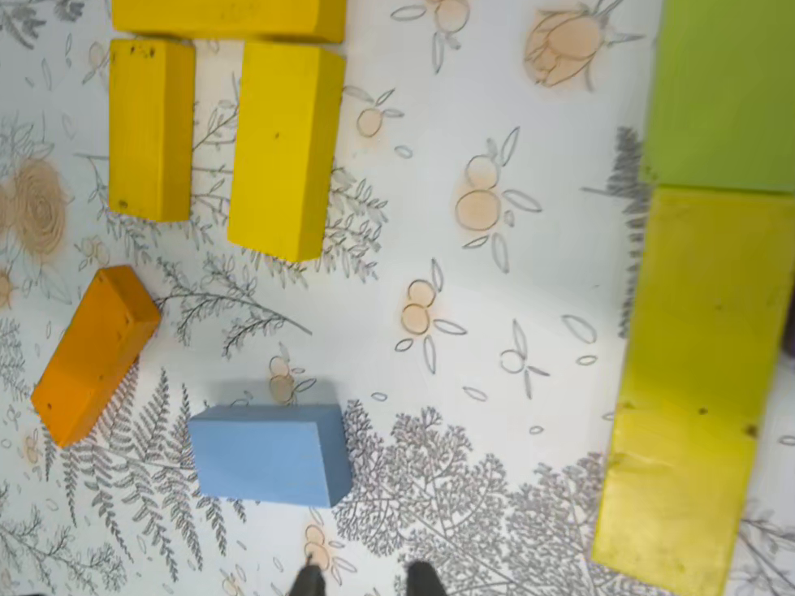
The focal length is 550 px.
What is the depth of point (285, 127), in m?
0.166
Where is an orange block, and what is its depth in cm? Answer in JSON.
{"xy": [115, 321], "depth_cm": 21.9}
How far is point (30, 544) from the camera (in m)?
0.305
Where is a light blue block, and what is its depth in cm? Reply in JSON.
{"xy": [266, 452], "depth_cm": 18.8}
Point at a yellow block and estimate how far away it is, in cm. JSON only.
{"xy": [727, 239], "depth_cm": 11.5}
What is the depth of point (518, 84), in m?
0.145
